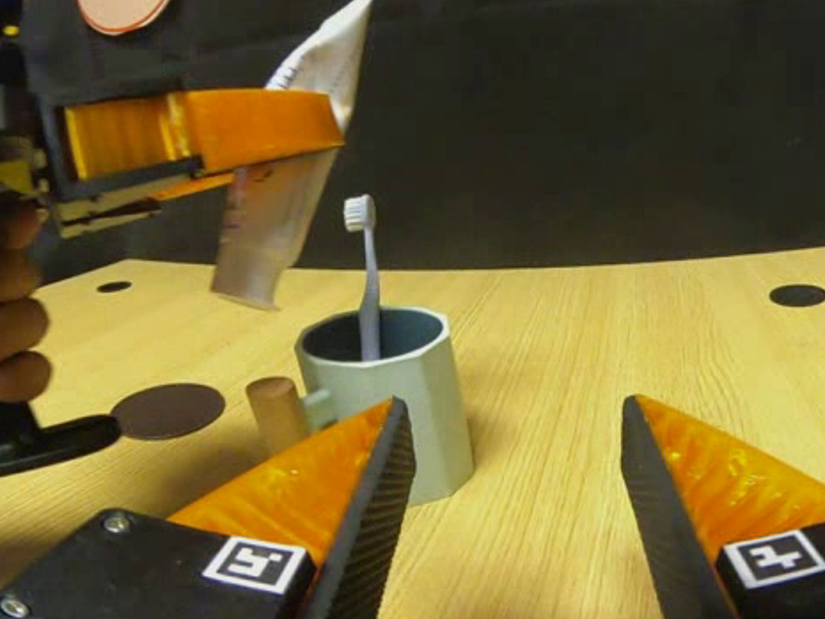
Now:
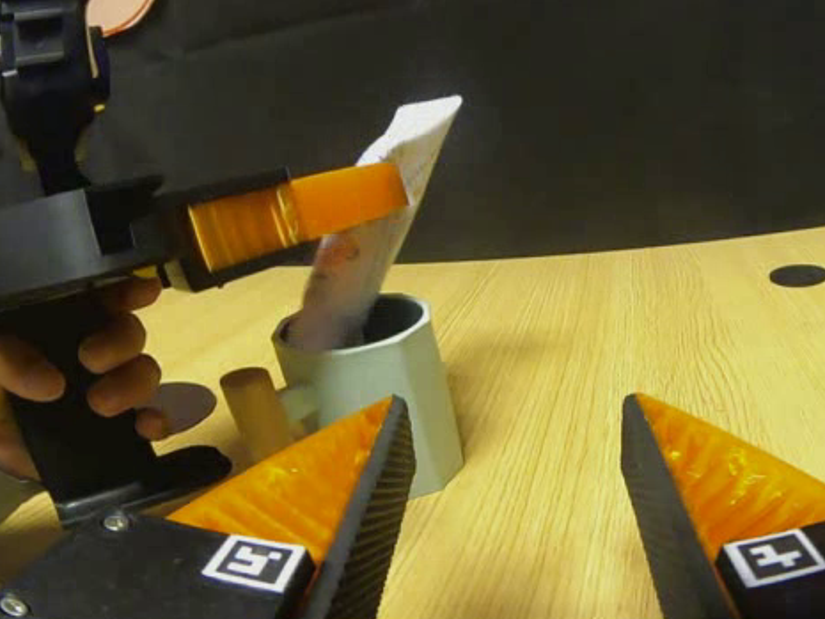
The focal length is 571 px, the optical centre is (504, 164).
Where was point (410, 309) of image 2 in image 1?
[429, 324]
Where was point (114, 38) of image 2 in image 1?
[126, 36]
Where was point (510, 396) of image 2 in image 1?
[514, 406]
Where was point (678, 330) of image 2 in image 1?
[679, 347]
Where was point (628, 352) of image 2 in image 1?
[631, 366]
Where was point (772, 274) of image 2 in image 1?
[772, 293]
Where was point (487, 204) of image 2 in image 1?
[492, 215]
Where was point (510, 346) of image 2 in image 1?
[514, 356]
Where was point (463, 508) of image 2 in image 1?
[470, 516]
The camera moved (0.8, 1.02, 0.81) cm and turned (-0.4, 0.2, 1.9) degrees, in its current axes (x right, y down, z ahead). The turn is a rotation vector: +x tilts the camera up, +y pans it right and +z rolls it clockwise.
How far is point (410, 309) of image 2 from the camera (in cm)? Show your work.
Same point in image 1: (429, 324)
Lens distortion: too large to triangulate
Depth ~ 28.1 cm
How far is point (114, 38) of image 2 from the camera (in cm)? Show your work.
Same point in image 1: (126, 36)
Lens distortion: too large to triangulate
Depth ~ 64.3 cm
